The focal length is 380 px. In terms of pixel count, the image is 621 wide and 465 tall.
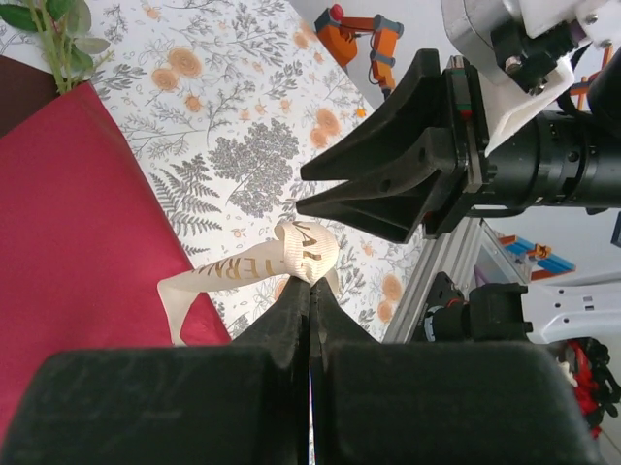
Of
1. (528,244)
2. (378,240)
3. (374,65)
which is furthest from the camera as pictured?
(528,244)

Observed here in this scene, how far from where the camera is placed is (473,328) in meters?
0.484

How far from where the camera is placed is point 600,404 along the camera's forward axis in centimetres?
81.2

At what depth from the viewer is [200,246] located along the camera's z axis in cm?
39.5

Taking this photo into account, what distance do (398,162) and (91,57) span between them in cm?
35.4

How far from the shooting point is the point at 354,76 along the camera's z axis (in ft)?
2.344

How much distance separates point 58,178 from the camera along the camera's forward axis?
293mm

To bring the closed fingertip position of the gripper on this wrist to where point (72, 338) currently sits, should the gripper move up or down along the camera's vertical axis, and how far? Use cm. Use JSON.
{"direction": "down", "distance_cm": 5.8}

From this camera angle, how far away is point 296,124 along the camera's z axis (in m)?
0.534

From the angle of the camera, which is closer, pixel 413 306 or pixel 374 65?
pixel 413 306

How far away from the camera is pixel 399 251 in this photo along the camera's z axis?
58.7cm

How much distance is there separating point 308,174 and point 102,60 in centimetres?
27.4

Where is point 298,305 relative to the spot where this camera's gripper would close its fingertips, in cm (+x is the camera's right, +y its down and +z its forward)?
(-0.4, 0.2, -4.1)

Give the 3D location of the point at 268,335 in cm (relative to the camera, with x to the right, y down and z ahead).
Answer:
(-0.9, 2.3, 8.6)

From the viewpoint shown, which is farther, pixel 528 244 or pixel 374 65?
pixel 528 244

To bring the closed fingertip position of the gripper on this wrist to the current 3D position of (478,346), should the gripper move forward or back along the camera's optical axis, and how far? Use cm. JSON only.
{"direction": "back", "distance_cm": 11.6}

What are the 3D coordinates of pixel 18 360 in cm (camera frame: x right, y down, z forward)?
(-19.0, 8.4, 24.8)

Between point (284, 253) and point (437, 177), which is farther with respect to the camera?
point (437, 177)

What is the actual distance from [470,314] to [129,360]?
1.749 ft

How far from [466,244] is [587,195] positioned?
20.88 inches

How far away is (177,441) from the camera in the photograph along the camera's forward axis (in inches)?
1.14

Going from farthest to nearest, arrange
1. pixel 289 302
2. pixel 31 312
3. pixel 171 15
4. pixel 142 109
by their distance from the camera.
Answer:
pixel 171 15 → pixel 142 109 → pixel 31 312 → pixel 289 302

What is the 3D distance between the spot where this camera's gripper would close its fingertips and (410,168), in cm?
8.4

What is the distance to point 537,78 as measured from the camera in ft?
0.472

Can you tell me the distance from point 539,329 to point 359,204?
32.1cm

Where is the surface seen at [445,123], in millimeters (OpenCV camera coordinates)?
(69, -55, 188)

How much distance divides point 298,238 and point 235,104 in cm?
38.2
